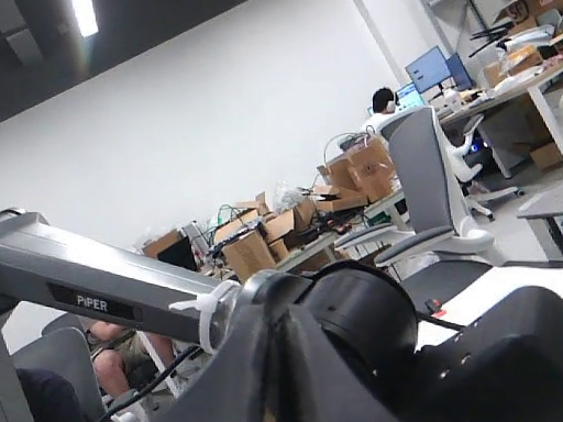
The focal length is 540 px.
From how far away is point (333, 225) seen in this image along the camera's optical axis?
2643mm

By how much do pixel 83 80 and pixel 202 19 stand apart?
3.177 feet

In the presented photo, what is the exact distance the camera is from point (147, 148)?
375.4cm

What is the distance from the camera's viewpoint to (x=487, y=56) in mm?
4049

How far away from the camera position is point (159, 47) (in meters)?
3.835

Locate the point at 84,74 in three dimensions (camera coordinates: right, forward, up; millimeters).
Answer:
(-1357, 3679, 942)

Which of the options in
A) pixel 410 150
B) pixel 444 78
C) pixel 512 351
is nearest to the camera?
pixel 512 351

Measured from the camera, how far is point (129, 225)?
3677 mm

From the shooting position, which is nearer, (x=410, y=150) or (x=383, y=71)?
(x=410, y=150)

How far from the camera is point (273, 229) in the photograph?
251.6cm

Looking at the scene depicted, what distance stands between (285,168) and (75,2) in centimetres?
175.5

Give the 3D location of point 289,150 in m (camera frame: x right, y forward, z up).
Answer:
(0.062, 4.010, 0.457)

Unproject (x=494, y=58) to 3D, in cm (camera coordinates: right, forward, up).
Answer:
(157.1, 402.0, 112.6)

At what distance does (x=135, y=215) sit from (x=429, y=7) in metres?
2.807

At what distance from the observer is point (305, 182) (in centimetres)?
401.5

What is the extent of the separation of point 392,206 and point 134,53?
2203mm

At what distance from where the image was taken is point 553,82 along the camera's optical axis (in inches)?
133.48

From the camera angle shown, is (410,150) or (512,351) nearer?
(512,351)

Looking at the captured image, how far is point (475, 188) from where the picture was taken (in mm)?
4082

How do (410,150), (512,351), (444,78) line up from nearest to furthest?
(512,351) < (410,150) < (444,78)

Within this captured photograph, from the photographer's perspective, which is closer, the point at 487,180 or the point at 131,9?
the point at 131,9

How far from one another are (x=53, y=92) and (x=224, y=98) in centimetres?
116.8

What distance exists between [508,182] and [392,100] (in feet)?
3.424
